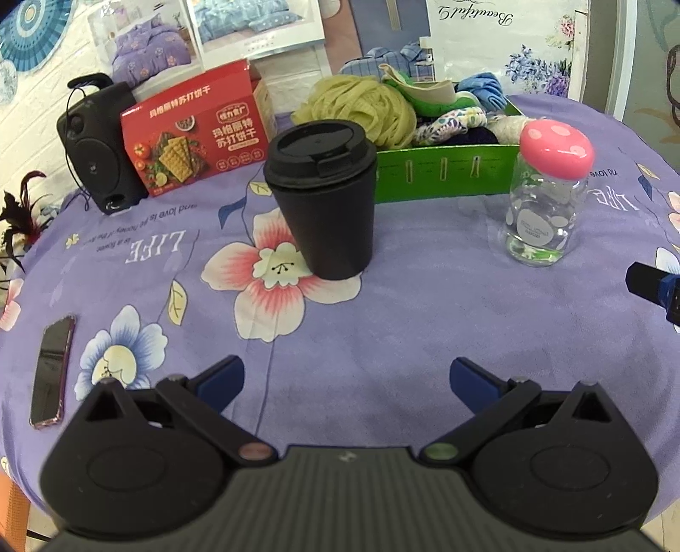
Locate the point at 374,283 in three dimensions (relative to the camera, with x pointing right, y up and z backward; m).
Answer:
(0.021, -0.001, -0.279)

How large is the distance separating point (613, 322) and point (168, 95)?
0.613 metres

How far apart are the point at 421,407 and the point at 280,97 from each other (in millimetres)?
533

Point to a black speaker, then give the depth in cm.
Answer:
(98,145), 35.3 cm

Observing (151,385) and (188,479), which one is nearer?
(188,479)

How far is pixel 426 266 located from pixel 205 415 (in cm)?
24.2

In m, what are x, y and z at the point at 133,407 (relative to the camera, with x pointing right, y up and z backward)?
(-0.060, -0.035, -0.067)

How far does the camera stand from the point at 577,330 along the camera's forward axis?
0.700 feet

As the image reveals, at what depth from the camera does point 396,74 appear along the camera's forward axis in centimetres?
27.9

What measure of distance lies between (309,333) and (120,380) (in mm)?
197

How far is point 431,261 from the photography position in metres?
0.286

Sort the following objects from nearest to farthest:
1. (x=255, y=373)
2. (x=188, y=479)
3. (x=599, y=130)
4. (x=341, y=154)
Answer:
(x=188, y=479) → (x=341, y=154) → (x=255, y=373) → (x=599, y=130)

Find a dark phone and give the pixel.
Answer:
(51, 365)

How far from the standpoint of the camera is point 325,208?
21.7 centimetres

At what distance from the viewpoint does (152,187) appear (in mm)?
440

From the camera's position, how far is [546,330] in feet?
0.722

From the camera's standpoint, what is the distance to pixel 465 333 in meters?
0.232

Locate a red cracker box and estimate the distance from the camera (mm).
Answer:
(191,132), 389 mm

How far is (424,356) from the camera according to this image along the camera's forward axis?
225 mm

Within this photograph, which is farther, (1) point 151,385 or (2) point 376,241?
(2) point 376,241
